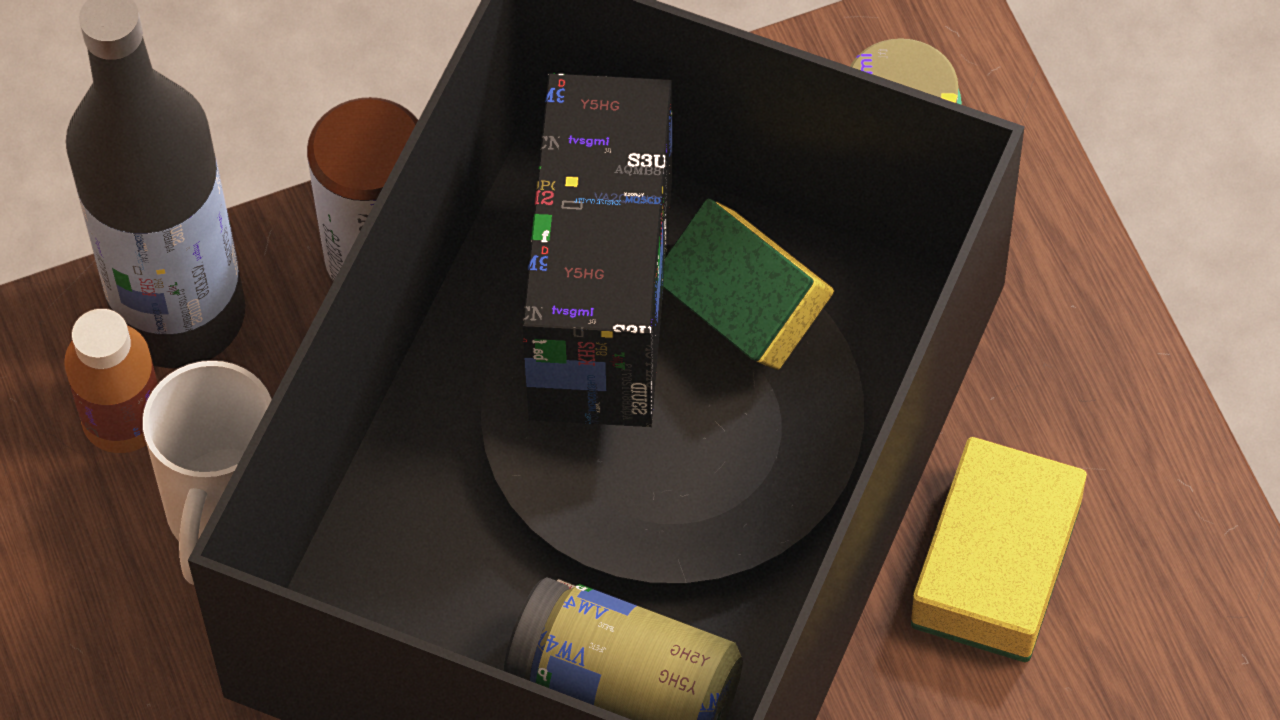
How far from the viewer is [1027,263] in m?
2.297

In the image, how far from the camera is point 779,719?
2033mm

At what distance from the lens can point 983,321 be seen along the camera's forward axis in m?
2.258

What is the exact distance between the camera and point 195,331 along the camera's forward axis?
7.357 ft

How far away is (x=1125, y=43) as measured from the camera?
11.401 ft

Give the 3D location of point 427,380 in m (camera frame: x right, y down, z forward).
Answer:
(-0.119, 0.012, 2.264)

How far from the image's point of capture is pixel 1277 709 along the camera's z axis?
216.2 cm

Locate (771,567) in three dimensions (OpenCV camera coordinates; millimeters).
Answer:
(72, 113, 2204)

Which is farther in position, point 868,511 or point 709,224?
point 709,224

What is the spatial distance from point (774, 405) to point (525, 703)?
12.27 inches

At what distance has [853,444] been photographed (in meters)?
2.213

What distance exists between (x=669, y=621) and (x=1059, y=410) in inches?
10.74

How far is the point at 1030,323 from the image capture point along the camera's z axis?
7.475 ft

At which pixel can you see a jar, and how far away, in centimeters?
(621,656), 211.1 centimeters

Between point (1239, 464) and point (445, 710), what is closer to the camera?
point (445, 710)

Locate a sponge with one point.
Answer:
[743, 284]

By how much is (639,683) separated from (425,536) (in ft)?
0.578

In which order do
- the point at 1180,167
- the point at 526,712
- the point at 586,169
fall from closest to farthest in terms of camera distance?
1. the point at 526,712
2. the point at 586,169
3. the point at 1180,167

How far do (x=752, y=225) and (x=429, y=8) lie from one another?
129.2 centimetres
